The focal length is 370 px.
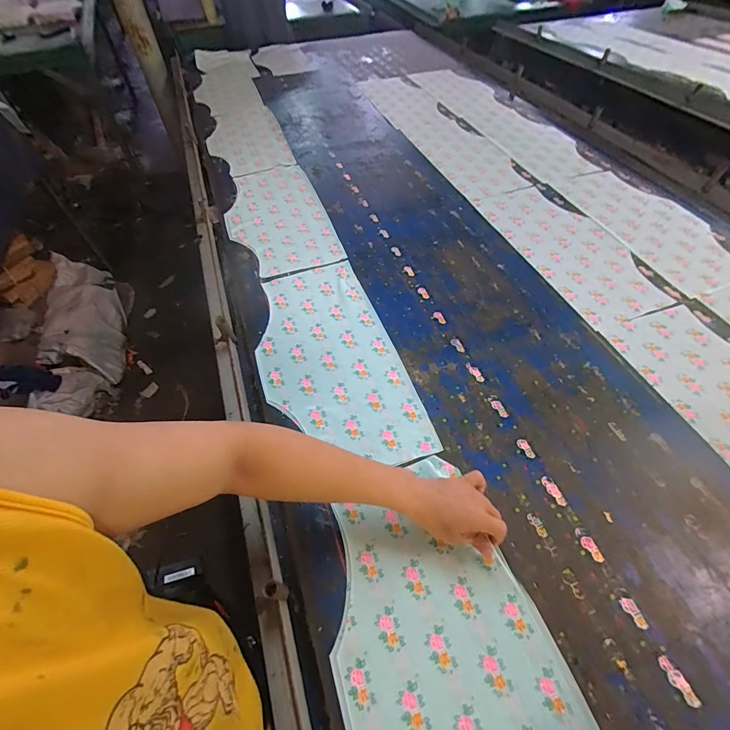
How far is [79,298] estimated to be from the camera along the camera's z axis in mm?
1905

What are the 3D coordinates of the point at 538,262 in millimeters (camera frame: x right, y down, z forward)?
(406, -240, 877)

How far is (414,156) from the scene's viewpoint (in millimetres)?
1261

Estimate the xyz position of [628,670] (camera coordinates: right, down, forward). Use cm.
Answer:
(30.2, 35.1, 43.0)

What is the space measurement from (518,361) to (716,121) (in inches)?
62.56

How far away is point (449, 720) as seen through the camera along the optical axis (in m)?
0.407

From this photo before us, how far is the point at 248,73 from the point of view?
6.759 ft

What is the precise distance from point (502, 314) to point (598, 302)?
21.0cm

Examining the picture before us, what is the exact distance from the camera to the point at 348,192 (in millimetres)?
1085

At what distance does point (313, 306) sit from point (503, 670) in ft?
2.152

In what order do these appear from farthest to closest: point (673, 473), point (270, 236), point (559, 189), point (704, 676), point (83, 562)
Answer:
1. point (559, 189)
2. point (270, 236)
3. point (673, 473)
4. point (704, 676)
5. point (83, 562)

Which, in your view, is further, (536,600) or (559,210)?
(559,210)

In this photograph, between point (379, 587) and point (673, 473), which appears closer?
point (379, 587)

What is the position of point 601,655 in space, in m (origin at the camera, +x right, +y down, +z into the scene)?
(0.276, 0.341, 0.438)

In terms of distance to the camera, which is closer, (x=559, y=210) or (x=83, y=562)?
(x=83, y=562)

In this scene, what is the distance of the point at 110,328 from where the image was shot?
193.2 cm

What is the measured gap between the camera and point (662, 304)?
781 millimetres

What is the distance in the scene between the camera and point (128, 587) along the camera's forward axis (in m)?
0.282

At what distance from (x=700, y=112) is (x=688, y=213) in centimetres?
90.0

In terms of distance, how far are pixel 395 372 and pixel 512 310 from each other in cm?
29.3

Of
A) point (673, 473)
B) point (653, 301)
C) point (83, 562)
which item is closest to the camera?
point (83, 562)

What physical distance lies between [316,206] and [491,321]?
586 mm

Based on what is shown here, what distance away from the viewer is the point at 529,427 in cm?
61.3
